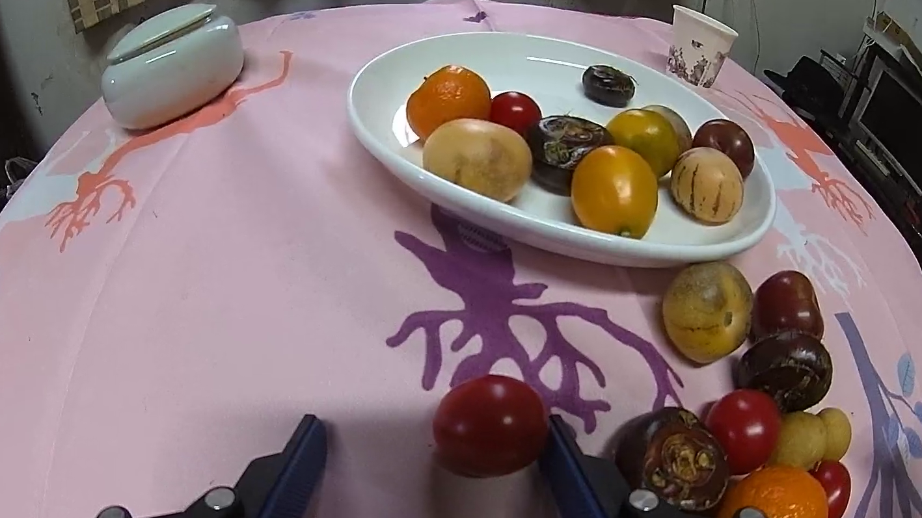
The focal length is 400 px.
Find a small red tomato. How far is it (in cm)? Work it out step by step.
Pixel: (490, 425)
Edge pixels: (436, 444), (545, 408)
Size in the image = sqrt((545 - 436)^2 + (444 - 408)^2) = 115 px
True size: about 3.1 cm
Distance = focal length * true size / size in the image = 400 * 3.1 / 115 = 10.8 cm
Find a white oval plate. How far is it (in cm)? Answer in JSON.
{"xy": [541, 67], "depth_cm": 25.8}
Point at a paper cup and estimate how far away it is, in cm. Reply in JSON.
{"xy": [699, 49], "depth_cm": 25.2}
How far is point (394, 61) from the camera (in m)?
0.23
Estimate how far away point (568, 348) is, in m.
0.14
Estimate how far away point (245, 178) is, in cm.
19.0
